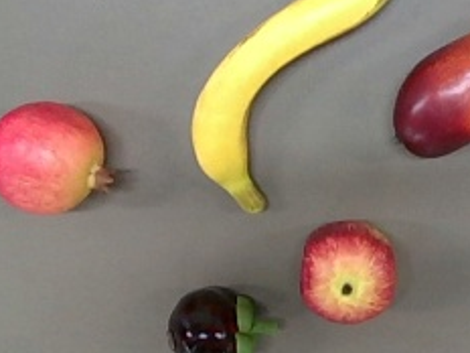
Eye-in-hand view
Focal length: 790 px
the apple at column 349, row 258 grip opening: 6.5 centimetres
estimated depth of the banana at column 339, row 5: 52.2 centimetres
